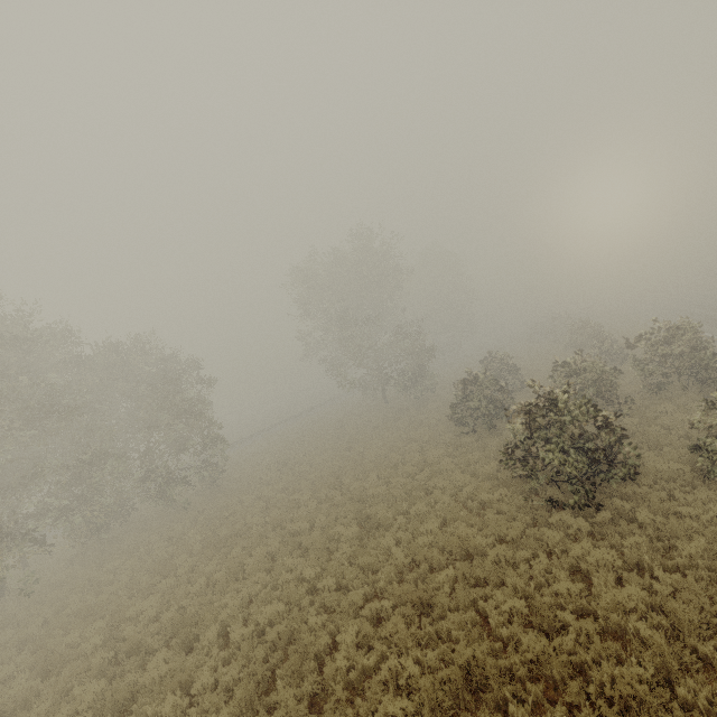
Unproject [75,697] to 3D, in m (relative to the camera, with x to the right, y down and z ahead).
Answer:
(-7.26, 8.70, 9.20)

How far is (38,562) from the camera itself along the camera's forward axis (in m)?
21.1

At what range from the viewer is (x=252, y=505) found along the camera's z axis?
20281mm

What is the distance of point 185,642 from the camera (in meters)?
10.2

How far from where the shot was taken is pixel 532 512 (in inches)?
444

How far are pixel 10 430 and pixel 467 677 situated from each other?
20.3m

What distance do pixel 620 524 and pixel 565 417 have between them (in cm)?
307

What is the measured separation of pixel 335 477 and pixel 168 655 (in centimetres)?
1039

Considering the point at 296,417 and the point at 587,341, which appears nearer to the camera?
the point at 587,341

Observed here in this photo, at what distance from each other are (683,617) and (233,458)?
34515mm

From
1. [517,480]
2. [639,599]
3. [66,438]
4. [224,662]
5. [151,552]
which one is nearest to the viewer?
[639,599]

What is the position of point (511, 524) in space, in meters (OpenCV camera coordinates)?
(4.52, 4.91, 10.59)

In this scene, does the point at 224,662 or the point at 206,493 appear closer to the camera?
the point at 224,662

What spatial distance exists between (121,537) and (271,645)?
16714 mm

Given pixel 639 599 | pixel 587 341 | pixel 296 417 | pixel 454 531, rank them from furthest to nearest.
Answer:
pixel 296 417 > pixel 587 341 > pixel 454 531 > pixel 639 599

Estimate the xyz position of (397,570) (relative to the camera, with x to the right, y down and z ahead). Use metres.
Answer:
(1.12, 6.16, 10.41)

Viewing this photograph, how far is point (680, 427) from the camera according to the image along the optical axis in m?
13.5

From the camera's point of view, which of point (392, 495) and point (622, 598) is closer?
point (622, 598)

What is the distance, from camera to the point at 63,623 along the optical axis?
13.7 meters

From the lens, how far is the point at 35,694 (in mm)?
10242

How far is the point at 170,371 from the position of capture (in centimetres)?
2450
